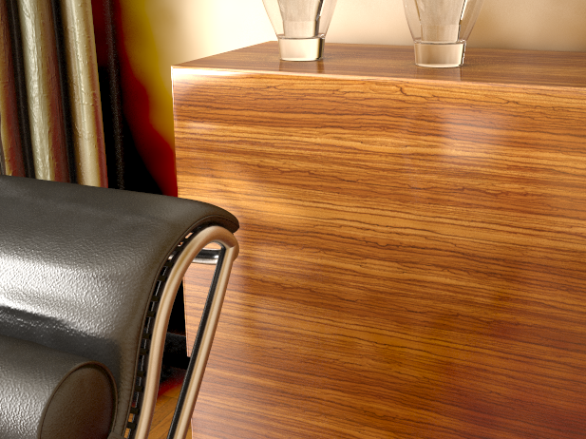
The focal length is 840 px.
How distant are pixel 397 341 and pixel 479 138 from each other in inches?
15.8

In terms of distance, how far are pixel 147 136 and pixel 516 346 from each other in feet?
3.69

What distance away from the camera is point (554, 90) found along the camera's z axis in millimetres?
1256

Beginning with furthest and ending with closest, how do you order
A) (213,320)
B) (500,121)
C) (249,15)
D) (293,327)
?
(249,15), (293,327), (500,121), (213,320)

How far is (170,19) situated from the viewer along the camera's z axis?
6.59 feet

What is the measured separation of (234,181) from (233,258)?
448mm

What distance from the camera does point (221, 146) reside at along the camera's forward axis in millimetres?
1533

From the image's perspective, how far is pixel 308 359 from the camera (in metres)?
1.59

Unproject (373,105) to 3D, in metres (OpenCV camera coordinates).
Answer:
(0.13, -0.19, 1.38)

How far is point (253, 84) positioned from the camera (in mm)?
1467

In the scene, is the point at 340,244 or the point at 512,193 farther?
the point at 340,244

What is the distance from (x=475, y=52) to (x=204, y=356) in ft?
2.89

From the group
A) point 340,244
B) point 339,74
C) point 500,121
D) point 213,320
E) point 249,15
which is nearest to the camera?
point 213,320

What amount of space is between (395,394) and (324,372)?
14 centimetres

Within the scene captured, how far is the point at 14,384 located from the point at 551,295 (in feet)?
2.82

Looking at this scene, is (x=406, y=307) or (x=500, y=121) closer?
(x=500, y=121)

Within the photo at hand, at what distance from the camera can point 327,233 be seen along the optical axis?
1.49 meters

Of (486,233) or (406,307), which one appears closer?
(486,233)

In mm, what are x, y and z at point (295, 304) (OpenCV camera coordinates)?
(5, 158, 1566)

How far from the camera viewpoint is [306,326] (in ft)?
5.16

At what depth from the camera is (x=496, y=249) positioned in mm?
1370

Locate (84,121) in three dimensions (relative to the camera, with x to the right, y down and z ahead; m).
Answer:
(-0.48, -0.22, 1.90)

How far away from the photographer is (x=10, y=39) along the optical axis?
5.97ft
